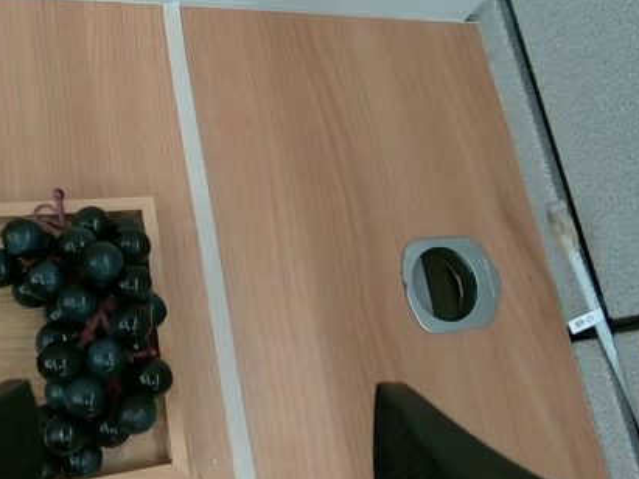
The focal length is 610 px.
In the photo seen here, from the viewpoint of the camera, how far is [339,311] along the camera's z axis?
1.321 feet

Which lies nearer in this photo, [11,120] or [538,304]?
[11,120]

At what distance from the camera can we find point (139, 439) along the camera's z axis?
324 millimetres

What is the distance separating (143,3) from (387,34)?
0.19 metres

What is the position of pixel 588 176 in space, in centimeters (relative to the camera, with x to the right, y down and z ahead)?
(19.2, -4.5, 44.7)

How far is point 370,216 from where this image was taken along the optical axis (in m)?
0.43

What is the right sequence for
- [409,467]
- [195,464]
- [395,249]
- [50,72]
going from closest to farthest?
[409,467] < [195,464] < [50,72] < [395,249]

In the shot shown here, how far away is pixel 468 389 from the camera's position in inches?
16.70

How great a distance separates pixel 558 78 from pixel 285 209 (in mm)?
230

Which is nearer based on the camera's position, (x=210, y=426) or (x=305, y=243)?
(x=210, y=426)

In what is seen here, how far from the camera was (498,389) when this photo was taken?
434mm

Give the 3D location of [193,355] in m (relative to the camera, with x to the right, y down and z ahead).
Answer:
(-0.076, 0.070, 0.358)

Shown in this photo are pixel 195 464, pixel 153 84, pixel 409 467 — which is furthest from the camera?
pixel 153 84

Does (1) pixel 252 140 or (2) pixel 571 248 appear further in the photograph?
(2) pixel 571 248

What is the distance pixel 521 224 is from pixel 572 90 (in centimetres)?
10.6

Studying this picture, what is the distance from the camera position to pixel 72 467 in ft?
0.96

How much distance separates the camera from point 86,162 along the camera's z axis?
36.5cm

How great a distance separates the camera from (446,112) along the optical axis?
48.8 cm

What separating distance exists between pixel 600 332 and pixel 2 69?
439 millimetres

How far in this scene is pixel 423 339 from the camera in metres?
0.42

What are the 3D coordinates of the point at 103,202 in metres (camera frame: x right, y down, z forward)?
(-0.124, -0.021, 0.339)

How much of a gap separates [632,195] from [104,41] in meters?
0.37

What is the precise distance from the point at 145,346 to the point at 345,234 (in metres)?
0.17
